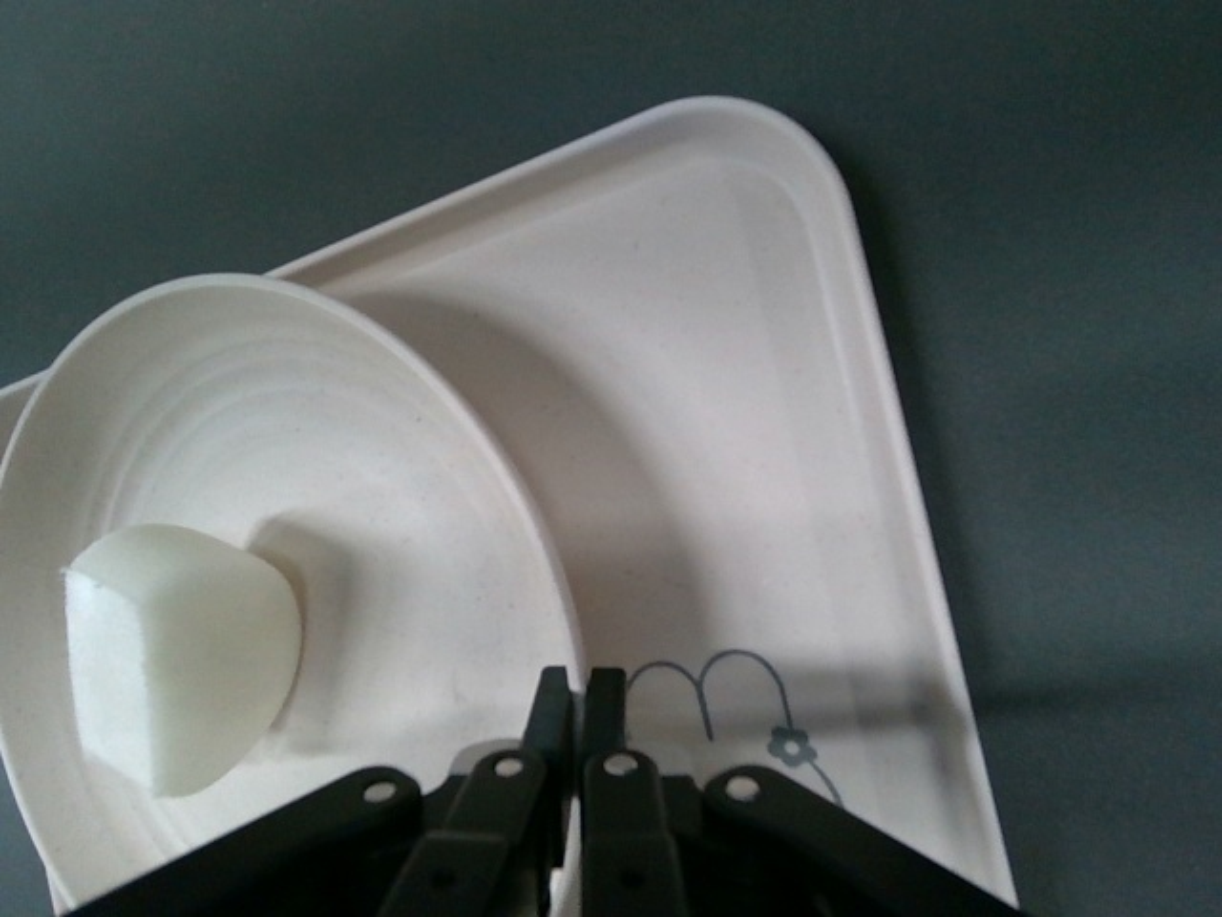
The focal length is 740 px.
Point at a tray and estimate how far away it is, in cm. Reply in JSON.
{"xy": [642, 300], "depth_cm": 17.4}
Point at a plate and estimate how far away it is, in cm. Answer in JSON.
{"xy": [239, 409], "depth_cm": 18.8}
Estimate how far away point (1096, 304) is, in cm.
14.3
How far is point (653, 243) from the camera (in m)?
0.172
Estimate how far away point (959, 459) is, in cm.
15.3
